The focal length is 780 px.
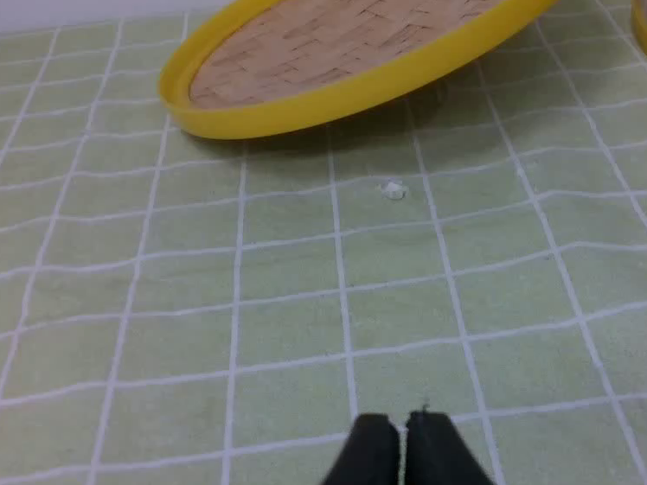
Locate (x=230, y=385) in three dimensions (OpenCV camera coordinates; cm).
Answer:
(-3.7, 5.7, 31.5)

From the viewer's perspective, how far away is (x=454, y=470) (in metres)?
0.093

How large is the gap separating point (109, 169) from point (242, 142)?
75mm

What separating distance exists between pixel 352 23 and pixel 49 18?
0.821ft

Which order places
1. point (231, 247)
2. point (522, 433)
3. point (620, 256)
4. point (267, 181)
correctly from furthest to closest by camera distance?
point (267, 181)
point (231, 247)
point (620, 256)
point (522, 433)

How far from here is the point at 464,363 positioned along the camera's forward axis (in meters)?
0.305

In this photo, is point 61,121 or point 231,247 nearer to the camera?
point 231,247

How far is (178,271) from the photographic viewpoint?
37.4 centimetres

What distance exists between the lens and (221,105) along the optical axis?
0.459 meters

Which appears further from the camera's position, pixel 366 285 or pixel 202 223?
pixel 202 223

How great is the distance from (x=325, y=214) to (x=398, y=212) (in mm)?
37

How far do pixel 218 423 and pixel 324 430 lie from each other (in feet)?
0.138

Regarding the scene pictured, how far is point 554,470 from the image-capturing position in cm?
26.2

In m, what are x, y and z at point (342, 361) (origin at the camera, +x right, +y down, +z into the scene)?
(0.008, 0.049, 0.316)

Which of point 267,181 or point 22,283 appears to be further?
point 267,181

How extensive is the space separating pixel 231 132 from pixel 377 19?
6.23 inches

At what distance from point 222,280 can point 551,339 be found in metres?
0.151

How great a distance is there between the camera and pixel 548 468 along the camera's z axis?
0.263 meters

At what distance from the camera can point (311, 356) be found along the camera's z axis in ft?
1.050

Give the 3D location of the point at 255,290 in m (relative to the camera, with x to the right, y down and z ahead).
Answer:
(-0.031, 0.022, 0.356)

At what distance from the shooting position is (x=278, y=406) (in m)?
0.303

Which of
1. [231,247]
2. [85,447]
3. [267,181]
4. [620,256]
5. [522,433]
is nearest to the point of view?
[522,433]

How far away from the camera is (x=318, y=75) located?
1.550 feet
